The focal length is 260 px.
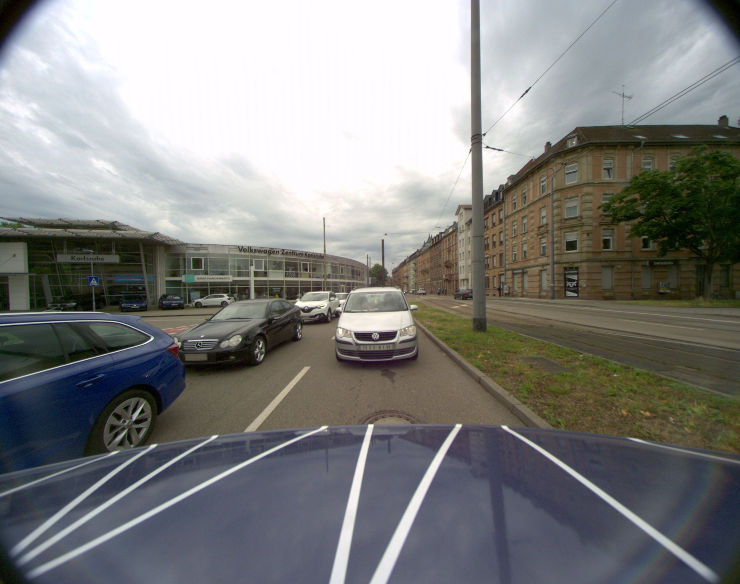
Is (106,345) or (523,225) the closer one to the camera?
(106,345)

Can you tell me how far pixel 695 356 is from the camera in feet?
19.7

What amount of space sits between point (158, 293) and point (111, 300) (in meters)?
4.35

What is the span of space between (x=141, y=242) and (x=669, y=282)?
53.2 meters

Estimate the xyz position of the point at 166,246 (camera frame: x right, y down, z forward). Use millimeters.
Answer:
(-22802, -5405, 28931)

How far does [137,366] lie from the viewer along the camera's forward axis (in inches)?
107

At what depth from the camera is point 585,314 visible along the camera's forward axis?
592 inches

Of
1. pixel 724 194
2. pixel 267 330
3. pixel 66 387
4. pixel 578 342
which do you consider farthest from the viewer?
pixel 724 194

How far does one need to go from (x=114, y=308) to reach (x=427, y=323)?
3166 cm

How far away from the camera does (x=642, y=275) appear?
26087 millimetres

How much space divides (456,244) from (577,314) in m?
46.6

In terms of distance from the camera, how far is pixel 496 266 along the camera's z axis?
41.5 meters

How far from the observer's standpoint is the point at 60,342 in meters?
2.21

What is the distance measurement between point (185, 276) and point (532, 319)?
3339 centimetres

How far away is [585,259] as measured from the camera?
25.9 meters

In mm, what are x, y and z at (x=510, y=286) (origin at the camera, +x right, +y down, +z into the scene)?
(19764, -1217, 36807)

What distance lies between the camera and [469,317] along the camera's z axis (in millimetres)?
14288

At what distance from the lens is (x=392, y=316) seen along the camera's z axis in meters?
6.06

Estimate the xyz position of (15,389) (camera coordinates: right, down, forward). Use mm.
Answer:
(-2944, 783, 2148)

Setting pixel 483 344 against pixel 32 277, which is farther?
pixel 32 277

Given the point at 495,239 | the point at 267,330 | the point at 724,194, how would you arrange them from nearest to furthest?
the point at 267,330
the point at 724,194
the point at 495,239

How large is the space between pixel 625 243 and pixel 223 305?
1644 inches

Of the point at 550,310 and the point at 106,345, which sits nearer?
the point at 106,345
